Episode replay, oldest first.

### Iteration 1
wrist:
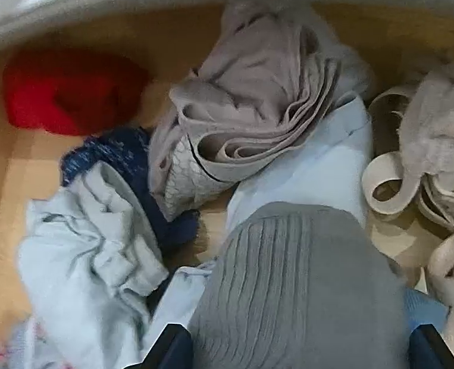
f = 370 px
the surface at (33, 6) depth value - 4 inches
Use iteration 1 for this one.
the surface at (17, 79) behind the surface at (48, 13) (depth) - 6 inches

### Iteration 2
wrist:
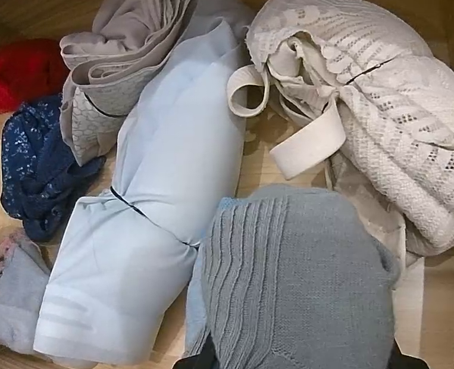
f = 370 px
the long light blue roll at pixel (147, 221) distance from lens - 8 inches

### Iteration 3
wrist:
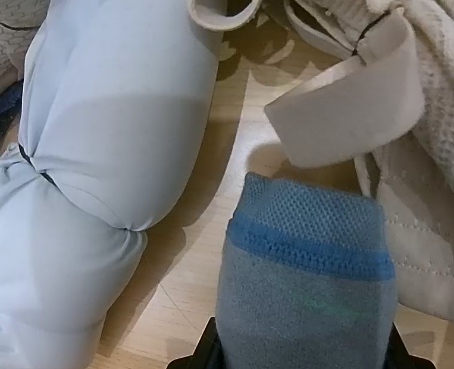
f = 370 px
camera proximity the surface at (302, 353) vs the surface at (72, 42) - the surface at (302, 353)
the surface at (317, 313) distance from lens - 3 inches
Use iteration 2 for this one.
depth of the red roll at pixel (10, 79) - 11 inches
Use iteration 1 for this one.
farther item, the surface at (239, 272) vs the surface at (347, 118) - the surface at (347, 118)
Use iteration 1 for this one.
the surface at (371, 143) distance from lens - 7 inches
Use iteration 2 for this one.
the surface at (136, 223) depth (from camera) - 8 inches
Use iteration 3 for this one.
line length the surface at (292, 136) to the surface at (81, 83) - 3 inches
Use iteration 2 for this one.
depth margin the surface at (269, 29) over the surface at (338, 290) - 4 inches
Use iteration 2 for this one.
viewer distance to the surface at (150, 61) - 8 inches
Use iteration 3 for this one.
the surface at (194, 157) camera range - 5 inches
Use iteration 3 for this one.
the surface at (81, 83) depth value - 5 inches
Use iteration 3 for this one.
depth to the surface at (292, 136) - 3 inches
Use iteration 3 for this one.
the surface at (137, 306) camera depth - 7 inches
